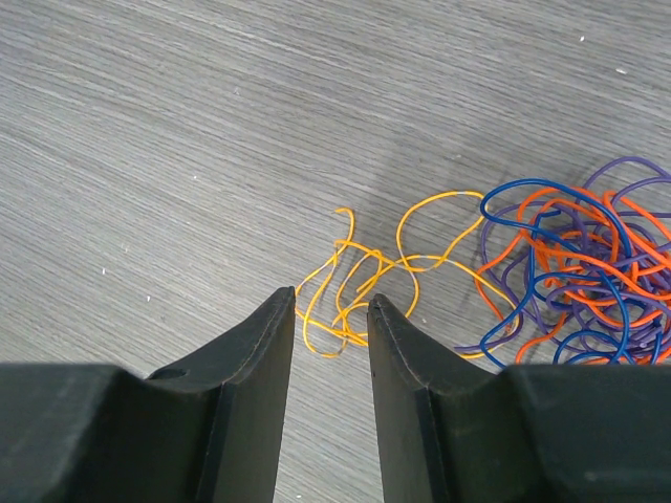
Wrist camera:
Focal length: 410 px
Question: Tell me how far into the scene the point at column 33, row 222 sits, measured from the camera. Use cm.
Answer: 25.7 cm

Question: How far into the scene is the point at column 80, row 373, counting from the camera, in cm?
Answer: 3.4 cm

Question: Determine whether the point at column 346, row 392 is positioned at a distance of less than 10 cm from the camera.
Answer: No

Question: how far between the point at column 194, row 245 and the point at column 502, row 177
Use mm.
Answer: 166 mm

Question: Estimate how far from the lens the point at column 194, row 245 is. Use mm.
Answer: 232 mm

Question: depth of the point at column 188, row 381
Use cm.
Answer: 6.7 cm

